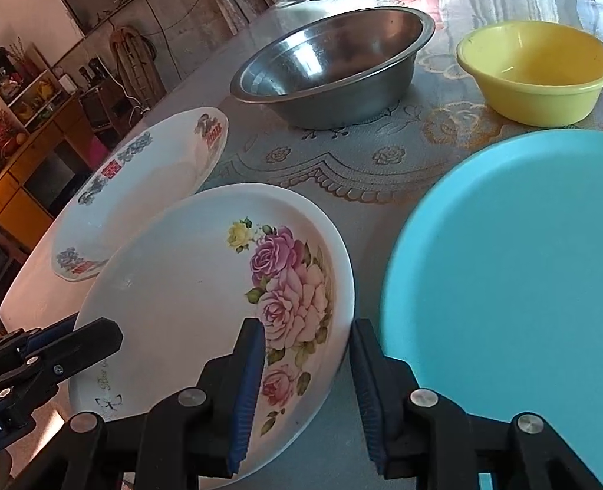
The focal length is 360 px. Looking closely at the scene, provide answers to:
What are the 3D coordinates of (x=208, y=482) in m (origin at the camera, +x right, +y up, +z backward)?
(-0.031, -0.080, -0.101)

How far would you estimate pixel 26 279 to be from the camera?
365 millimetres

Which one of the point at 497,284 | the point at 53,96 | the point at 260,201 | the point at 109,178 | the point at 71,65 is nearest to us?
the point at 497,284

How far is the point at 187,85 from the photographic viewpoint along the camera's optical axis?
0.541 meters

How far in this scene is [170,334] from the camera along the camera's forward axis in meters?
0.169

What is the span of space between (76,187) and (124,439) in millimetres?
3112

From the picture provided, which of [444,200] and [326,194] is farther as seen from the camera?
[326,194]

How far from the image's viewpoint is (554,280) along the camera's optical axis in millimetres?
132

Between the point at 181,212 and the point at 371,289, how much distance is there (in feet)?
0.349

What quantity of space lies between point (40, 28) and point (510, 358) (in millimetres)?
3053

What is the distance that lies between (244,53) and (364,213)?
0.448 meters

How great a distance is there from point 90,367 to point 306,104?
0.212m

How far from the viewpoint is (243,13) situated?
1.159 m

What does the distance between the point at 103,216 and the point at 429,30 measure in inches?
12.98

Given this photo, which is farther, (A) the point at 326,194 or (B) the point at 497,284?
(A) the point at 326,194

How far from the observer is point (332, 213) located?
0.711 ft

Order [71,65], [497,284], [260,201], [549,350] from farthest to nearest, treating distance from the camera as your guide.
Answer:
[71,65] → [260,201] → [497,284] → [549,350]

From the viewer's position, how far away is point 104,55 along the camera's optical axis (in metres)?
1.784

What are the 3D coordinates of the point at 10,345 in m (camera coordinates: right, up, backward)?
(-0.167, -0.060, -0.154)

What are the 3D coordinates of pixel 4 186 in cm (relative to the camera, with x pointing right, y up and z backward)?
(-210.5, 39.3, -190.5)

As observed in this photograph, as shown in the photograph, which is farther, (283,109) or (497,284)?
(283,109)

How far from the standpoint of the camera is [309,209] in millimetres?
153

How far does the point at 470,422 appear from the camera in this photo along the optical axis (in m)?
0.068
